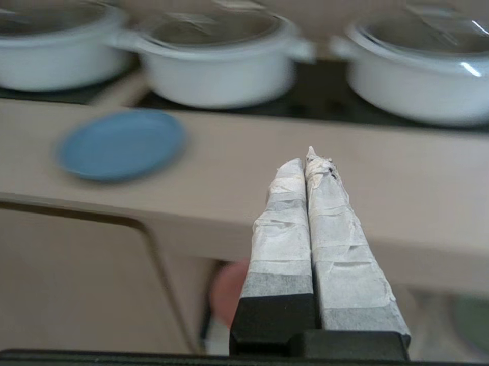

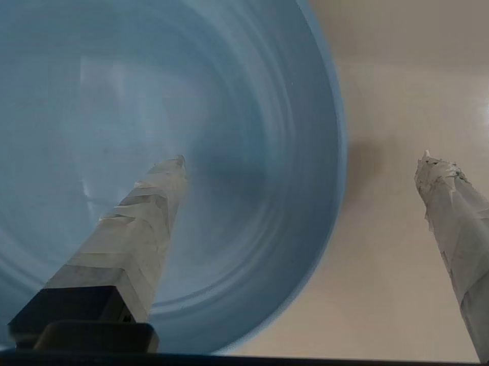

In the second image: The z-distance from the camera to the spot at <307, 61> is 13.1 centimetres.
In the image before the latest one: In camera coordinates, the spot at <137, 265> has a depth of 54.8 centimetres.
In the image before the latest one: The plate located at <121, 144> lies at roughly 59.7 centimetres from the camera.
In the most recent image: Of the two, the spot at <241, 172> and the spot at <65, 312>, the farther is the spot at <241, 172>.
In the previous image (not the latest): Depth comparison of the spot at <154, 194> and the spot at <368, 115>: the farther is the spot at <368, 115>.
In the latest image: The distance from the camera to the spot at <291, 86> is 13.7 centimetres.
